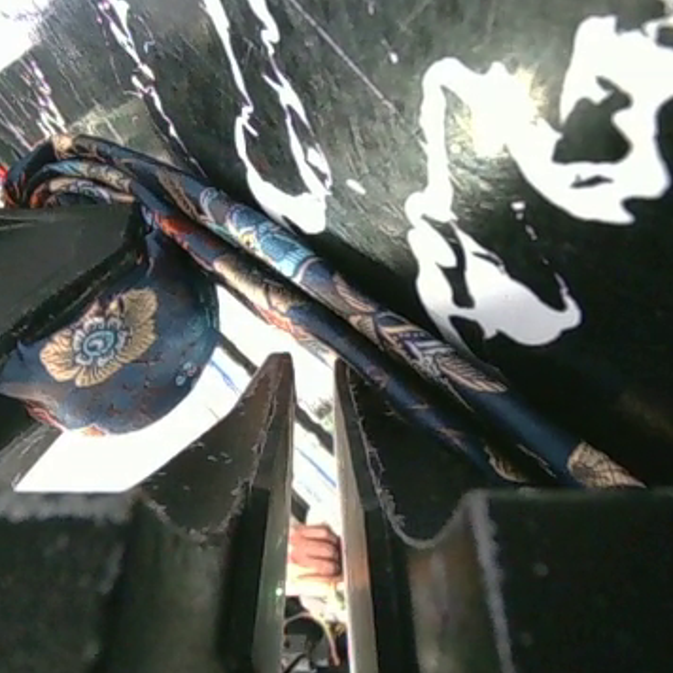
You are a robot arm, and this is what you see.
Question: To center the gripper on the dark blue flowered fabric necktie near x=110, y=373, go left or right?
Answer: Left

